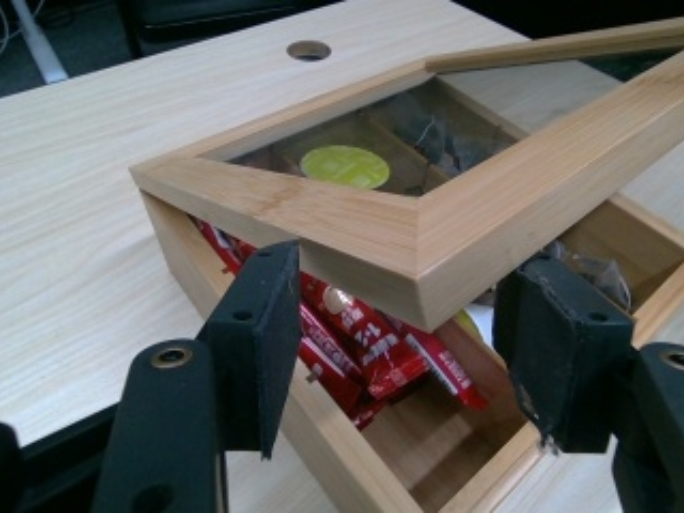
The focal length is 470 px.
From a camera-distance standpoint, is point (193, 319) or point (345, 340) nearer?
point (345, 340)

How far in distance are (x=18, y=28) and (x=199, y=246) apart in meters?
2.09

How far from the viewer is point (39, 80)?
1.61 metres

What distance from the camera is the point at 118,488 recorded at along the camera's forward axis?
1.90 inches

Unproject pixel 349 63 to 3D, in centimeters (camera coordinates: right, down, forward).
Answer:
(0.9, -21.2, 50.9)

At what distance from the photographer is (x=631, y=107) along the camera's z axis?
130mm

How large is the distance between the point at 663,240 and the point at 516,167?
205 millimetres

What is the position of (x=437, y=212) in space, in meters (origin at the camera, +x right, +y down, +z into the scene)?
(0.019, -0.009, 0.094)

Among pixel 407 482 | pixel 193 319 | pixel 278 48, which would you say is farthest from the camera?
pixel 278 48

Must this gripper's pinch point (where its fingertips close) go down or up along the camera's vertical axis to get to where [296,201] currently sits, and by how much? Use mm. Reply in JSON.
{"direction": "up", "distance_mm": 24}

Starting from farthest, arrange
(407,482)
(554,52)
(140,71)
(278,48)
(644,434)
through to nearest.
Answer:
1. (278,48)
2. (140,71)
3. (554,52)
4. (407,482)
5. (644,434)

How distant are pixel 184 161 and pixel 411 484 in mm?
201

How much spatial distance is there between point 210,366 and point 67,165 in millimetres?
384

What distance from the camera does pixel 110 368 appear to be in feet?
0.89

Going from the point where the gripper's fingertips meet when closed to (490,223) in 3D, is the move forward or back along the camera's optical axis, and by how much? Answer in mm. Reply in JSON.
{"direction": "back", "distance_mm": 27}

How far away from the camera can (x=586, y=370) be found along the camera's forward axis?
69 millimetres

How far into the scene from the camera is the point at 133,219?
1.136 ft

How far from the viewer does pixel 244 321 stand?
0.07 m

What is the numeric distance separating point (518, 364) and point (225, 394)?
0.179 ft

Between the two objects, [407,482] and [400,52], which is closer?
[407,482]

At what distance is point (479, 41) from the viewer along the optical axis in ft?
1.82

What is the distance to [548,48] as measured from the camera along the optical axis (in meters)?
0.26

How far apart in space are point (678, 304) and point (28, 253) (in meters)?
0.39

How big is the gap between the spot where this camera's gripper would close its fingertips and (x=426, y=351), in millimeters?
105

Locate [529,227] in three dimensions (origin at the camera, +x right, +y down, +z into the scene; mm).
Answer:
(38, -6, 92)

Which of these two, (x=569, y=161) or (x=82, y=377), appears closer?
(x=569, y=161)

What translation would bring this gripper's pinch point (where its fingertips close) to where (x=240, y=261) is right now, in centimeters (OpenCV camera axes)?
(-6.6, -0.5, 12.8)
